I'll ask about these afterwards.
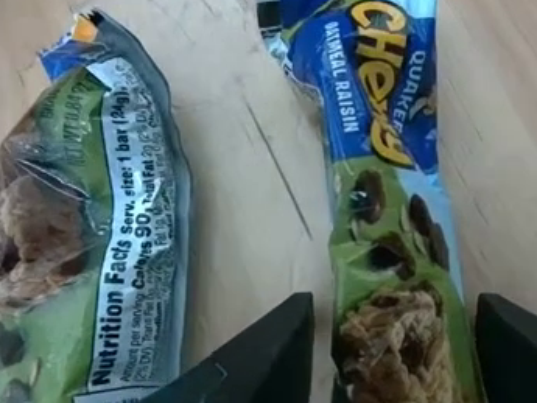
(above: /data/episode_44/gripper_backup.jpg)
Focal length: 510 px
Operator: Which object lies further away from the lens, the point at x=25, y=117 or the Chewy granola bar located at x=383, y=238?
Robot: the point at x=25, y=117
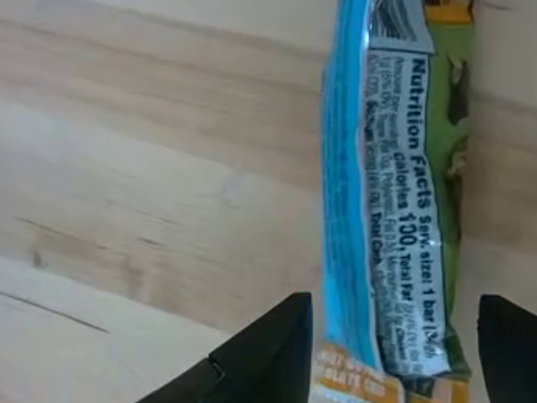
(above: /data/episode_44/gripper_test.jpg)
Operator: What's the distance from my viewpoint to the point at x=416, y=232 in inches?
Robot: about 3.8 inches
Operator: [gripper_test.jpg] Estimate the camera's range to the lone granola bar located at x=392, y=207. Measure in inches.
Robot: about 3.8 inches
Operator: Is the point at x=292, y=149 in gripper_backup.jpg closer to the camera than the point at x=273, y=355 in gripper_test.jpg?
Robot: no
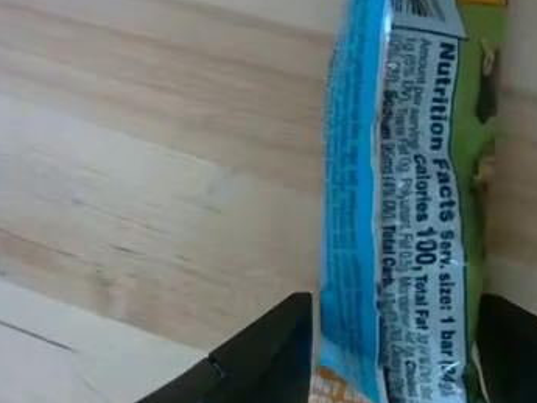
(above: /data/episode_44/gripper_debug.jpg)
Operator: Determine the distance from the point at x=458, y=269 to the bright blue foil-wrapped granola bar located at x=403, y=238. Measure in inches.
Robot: about 0.4 inches
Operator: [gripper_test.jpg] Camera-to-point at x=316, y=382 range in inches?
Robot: about 5.0 inches
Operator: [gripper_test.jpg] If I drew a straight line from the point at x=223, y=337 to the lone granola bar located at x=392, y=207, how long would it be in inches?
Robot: about 2.5 inches
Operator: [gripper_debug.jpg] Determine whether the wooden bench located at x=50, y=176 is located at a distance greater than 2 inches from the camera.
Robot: yes
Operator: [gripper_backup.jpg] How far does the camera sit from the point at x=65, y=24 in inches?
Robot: about 5.2 inches
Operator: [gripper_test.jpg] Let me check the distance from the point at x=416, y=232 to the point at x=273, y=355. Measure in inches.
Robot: about 1.5 inches
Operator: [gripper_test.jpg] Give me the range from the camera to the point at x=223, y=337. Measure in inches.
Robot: about 5.3 inches
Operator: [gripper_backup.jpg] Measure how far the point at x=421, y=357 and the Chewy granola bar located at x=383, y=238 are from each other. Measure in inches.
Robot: about 0.8 inches
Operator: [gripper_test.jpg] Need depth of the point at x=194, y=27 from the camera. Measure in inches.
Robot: about 4.9 inches
